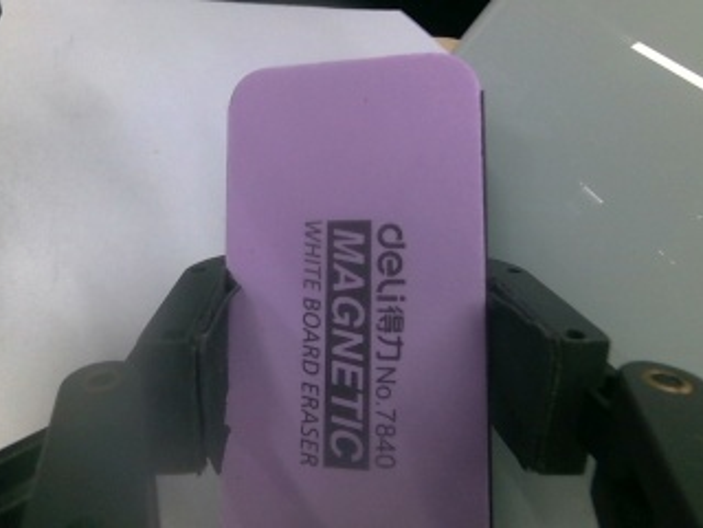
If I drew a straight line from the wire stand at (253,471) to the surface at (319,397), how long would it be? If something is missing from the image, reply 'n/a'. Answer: n/a
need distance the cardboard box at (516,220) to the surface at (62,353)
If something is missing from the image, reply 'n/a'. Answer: n/a
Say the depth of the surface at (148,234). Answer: 19.7 centimetres
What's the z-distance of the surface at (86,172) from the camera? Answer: 20.8 centimetres
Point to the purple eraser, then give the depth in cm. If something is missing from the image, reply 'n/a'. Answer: (354,298), 7.8 centimetres
